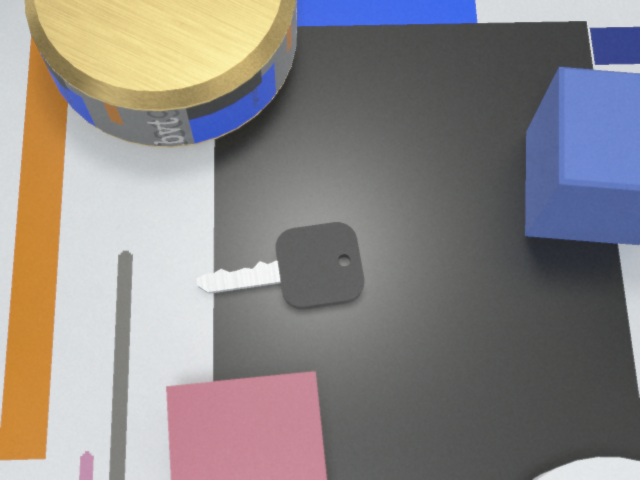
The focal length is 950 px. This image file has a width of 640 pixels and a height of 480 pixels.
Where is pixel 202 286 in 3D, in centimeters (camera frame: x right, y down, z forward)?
(-3.7, 1.4, 29.7)

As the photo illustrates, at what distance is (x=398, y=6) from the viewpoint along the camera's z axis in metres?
0.334

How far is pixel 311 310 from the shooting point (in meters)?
0.298

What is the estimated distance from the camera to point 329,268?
0.981 feet

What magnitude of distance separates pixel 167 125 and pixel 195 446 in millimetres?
100

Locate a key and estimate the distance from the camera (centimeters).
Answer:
(303, 268), 29.9 centimeters

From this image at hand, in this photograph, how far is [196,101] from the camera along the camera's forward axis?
286 mm

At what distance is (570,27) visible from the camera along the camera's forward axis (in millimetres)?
333

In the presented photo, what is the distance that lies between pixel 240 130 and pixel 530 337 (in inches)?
4.55

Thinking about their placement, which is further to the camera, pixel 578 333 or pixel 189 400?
pixel 578 333

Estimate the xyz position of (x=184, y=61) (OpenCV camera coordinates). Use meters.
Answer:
(-0.041, -0.054, 0.286)

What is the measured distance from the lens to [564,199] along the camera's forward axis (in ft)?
0.902

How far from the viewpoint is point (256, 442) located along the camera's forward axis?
25.7 cm

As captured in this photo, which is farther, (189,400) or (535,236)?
(535,236)

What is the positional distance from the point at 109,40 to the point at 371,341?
12.1cm

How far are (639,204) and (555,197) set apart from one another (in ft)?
0.079

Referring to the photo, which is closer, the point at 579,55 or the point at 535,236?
the point at 535,236

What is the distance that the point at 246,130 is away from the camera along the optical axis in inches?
12.51
